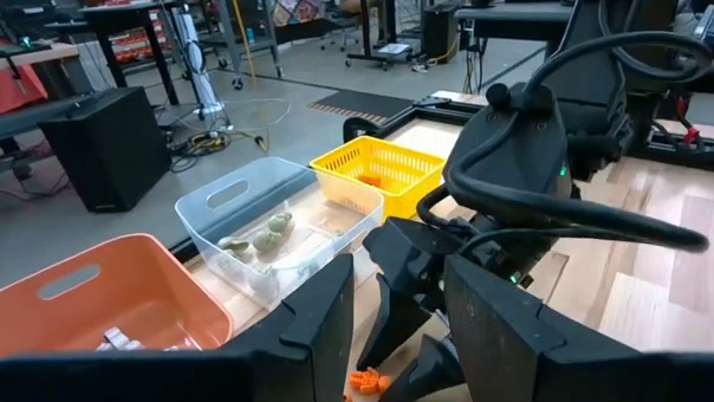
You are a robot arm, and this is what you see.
(1) Estimate the distance from the camera to the spot at pixel (590, 123).
Solution: Roughly 9.7 inches from the viewpoint.
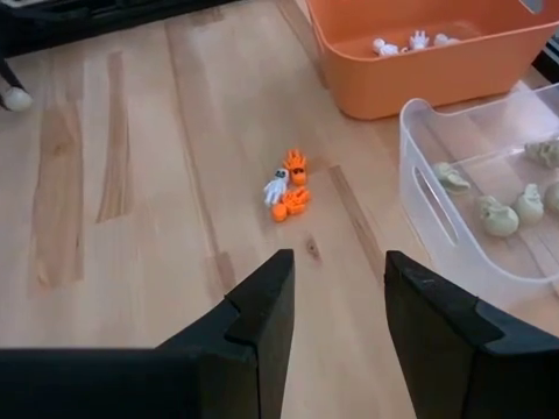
(2) Estimate the distance from the camera to the spot at pixel (480, 276).
Solution: Roughly 7.9 inches from the viewpoint.
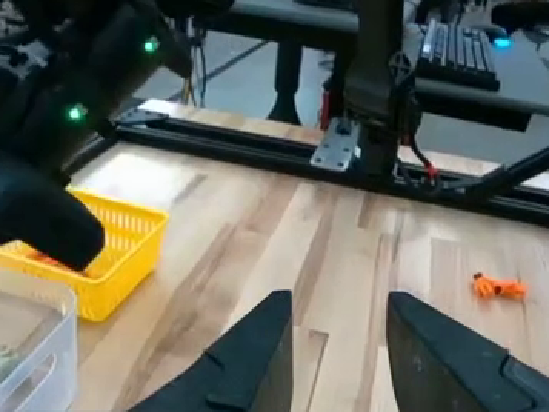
(3) Estimate the distance from the camera to the spot at pixel (311, 269).
Solution: Roughly 19.9 inches from the viewpoint.
